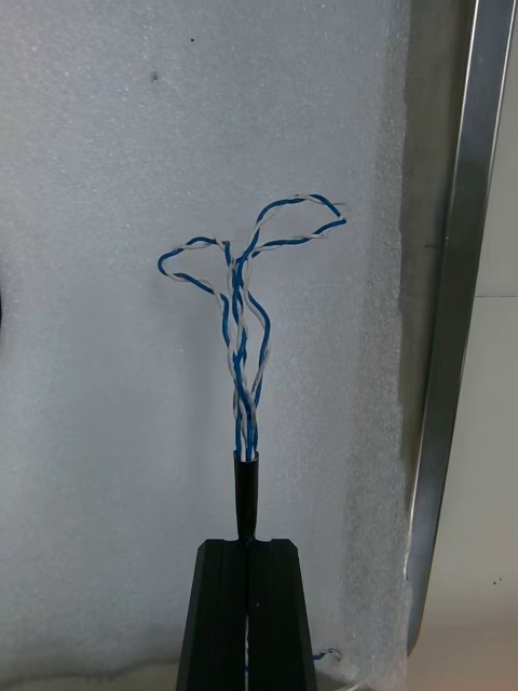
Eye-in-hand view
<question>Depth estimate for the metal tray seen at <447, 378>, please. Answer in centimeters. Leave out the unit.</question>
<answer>16.1</answer>
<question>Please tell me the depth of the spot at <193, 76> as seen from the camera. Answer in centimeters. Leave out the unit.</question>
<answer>11.9</answer>
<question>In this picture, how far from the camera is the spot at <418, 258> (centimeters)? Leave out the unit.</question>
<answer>14.4</answer>
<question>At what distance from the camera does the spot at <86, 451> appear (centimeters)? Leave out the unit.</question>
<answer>14.6</answer>
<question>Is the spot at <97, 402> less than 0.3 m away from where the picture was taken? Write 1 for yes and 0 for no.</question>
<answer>1</answer>
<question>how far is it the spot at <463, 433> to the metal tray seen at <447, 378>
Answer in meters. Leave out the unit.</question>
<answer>0.028</answer>
